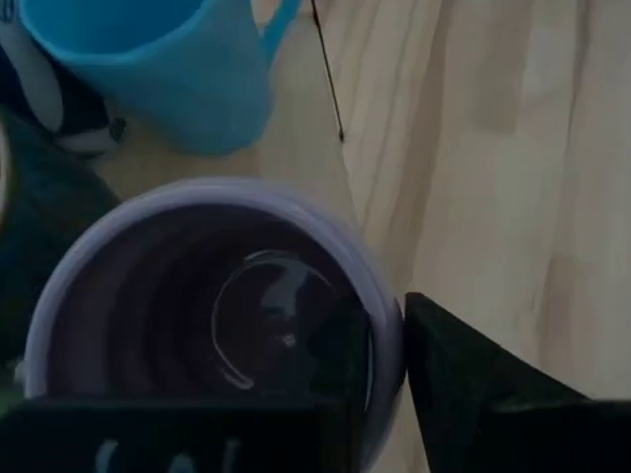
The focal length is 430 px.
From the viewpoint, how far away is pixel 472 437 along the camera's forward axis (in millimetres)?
61

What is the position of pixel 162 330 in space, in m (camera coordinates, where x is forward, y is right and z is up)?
(0.140, -0.048, -0.030)

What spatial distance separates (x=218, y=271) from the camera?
14.8 centimetres

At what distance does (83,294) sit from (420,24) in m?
0.424

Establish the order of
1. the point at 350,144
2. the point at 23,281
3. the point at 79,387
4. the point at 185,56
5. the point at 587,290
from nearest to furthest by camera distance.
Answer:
the point at 79,387 < the point at 23,281 < the point at 185,56 < the point at 587,290 < the point at 350,144

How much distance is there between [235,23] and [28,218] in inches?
4.28

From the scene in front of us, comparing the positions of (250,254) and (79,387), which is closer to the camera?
(79,387)

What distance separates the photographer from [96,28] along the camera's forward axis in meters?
0.201

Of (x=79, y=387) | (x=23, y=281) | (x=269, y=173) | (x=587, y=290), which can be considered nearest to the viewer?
(x=79, y=387)

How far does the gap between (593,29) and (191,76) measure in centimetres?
40.6

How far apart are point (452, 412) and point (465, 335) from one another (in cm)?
1.5

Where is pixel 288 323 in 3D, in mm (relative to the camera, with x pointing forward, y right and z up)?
(149, -9, -30)

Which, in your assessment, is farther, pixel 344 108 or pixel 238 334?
pixel 344 108

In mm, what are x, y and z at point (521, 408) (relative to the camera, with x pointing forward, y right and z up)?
(51, 25, -21)

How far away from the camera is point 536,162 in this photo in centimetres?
36.8

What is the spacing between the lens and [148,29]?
22.0 cm

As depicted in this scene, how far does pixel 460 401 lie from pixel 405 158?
0.344m

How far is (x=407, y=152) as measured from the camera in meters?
0.391

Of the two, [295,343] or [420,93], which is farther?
[420,93]

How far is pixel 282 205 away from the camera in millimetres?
95

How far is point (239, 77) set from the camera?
208 mm

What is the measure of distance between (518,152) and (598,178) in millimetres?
71

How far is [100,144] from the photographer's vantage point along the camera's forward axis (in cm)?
25.2
